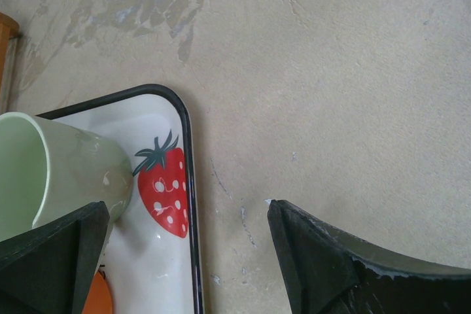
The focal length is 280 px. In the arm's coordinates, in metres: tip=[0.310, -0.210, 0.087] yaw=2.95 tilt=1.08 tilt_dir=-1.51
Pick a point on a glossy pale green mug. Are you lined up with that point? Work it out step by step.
Glossy pale green mug: pixel (11, 186)
Going straight down, the gripper lands at: (232, 209)
Error right in the picture ~ -0.157 m
Error up in the picture ~ 0.016 m
Picture right, in the arm's axes = (cos(yaw), sin(yaw)) = (cos(2.95), sin(2.95)) = (-0.982, 0.190)
Picture up, in the arm's axes = (-sin(yaw), cos(yaw)) = (-0.190, -0.982)
Move = error right * picture right + error up * picture up = -0.157 * (-0.982, 0.190) + 0.016 * (-0.190, -0.982) = (0.151, -0.046) m
Goal = tip + move = (0.310, -0.210) + (0.151, -0.046) = (0.461, -0.256) m
Length of the move = sqrt(0.151**2 + (-0.046)**2) = 0.158 m
Lined up (within 0.02 m)? 0.158 >= 0.02, so no
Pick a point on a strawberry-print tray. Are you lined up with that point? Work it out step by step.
Strawberry-print tray: pixel (150, 260)
Going straight down, the gripper lands at: (232, 209)
Error right in the picture ~ -0.070 m
Error up in the picture ~ -0.041 m
Picture right, in the arm's axes = (cos(yaw), sin(yaw)) = (cos(2.95), sin(2.95)) = (-0.982, 0.190)
Picture up, in the arm's axes = (-sin(yaw), cos(yaw)) = (-0.190, -0.982)
Move = error right * picture right + error up * picture up = -0.070 * (-0.982, 0.190) + (-0.041) * (-0.190, -0.982) = (0.077, 0.027) m
Goal = tip + move = (0.310, -0.210) + (0.077, 0.027) = (0.387, -0.183) m
Length of the move = sqrt(0.077**2 + 0.027**2) = 0.082 m
Lined up (within 0.02 m)? 0.082 >= 0.02, so no
